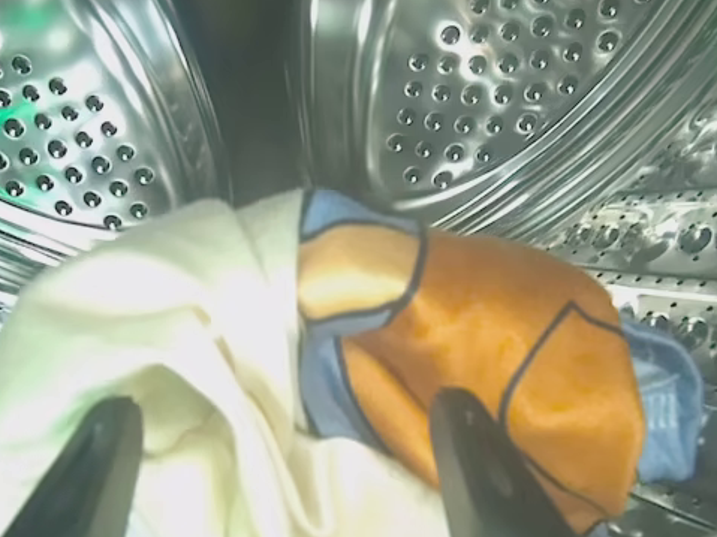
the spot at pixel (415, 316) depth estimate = 11 centimeters
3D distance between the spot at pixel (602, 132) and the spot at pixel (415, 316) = 27 centimeters
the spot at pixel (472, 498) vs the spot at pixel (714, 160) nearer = the spot at pixel (472, 498)
